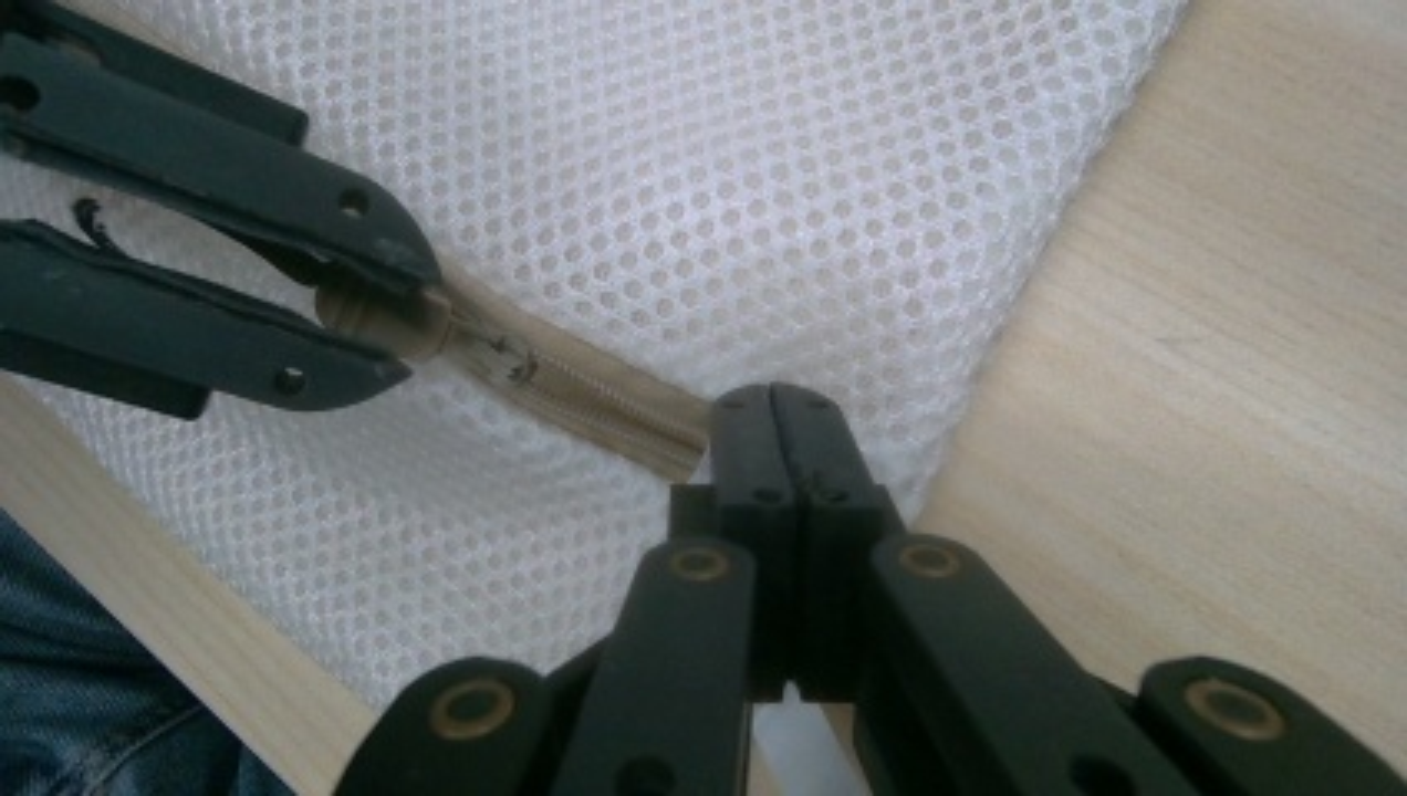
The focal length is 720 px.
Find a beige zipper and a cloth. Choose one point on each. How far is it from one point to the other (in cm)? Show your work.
Beige zipper: at (539, 366), depth ≈ 11.6 cm
Cloth: at (754, 184), depth ≈ 11.3 cm
Offset across the image ≈ 4.5 cm
Depth offset = 11.6 - 11.3 = 0.3 cm
Total distance = √(offset across the image² + depth offset²) = √(4.5² + 0.3²) = 4.5 cm
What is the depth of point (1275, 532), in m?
0.099
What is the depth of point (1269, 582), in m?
0.099
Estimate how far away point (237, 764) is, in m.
0.222
